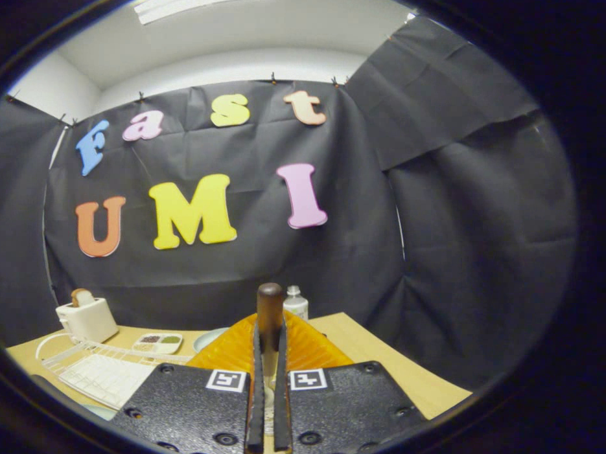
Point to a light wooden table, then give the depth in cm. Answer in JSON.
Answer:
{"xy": [369, 355], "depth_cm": 39.6}

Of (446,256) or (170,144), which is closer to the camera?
(446,256)

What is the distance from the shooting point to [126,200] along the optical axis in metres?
0.645

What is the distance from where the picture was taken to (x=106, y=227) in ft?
1.961

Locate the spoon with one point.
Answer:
[269, 316]

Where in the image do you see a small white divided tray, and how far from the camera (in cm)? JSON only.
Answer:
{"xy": [159, 342], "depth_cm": 44.4}

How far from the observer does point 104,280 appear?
55.3cm

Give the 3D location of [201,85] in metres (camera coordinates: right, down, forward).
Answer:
(-0.529, -0.940, 0.806)

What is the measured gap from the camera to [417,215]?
0.795 metres

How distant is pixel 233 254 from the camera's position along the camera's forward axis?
75.1 cm

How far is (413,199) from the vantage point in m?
0.805

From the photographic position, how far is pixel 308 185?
87.2cm

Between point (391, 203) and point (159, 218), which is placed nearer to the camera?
point (159, 218)

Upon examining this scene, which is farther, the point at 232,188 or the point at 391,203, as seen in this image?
the point at 391,203

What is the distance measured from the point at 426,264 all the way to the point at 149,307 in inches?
45.95

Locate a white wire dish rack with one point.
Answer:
(109,371)

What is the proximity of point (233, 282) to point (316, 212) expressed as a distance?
461 millimetres

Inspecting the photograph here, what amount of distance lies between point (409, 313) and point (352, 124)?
1.124m

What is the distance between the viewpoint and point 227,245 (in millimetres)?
753

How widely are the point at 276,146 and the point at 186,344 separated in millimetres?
970

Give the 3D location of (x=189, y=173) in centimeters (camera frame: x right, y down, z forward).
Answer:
(-46.3, -26.3, 75.0)

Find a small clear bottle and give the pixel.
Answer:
(295, 303)

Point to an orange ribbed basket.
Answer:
[304, 345]
